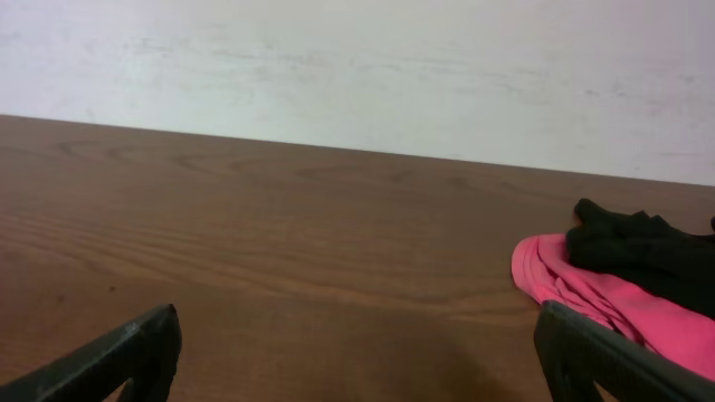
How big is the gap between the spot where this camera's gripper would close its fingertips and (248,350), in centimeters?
21.6

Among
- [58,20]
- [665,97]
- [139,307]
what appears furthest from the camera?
[58,20]

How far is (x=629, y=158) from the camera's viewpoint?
1.859ft

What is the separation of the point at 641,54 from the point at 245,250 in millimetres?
583

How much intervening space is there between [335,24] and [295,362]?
1.499ft

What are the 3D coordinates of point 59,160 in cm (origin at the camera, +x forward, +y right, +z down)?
(52.3, -42.9, -5.7)

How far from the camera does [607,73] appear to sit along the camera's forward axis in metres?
0.513

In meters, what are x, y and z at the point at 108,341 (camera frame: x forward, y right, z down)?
(0.071, -0.049, 0.028)

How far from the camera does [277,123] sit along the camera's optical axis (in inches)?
24.10

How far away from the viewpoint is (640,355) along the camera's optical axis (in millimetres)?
65

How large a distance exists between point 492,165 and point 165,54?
22.05 inches

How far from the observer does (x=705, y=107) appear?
0.519m

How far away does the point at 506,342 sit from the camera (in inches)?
11.76

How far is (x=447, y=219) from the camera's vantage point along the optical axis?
17.82 inches

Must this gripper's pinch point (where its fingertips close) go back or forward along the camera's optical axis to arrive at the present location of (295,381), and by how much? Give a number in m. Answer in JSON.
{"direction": "forward", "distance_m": 0.163}

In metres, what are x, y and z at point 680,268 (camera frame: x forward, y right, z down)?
(0.333, 0.303, 0.064)

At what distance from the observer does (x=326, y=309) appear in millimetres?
316

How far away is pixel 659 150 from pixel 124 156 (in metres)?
0.821

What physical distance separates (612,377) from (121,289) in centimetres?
36.2

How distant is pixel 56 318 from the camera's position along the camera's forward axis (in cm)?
28.9

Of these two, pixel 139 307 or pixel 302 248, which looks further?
pixel 302 248

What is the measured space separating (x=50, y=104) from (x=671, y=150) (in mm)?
1046

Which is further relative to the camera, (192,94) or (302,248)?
(192,94)

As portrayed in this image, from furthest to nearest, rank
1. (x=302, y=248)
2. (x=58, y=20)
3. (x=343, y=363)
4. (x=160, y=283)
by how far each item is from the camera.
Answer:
(x=58, y=20), (x=302, y=248), (x=160, y=283), (x=343, y=363)

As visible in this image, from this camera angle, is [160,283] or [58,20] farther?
[58,20]

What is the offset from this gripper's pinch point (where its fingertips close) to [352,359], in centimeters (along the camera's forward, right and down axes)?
(18.2, -0.1, 8.7)

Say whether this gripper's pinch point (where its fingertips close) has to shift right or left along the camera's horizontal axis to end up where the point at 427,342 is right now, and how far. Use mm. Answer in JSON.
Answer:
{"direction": "right", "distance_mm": 60}
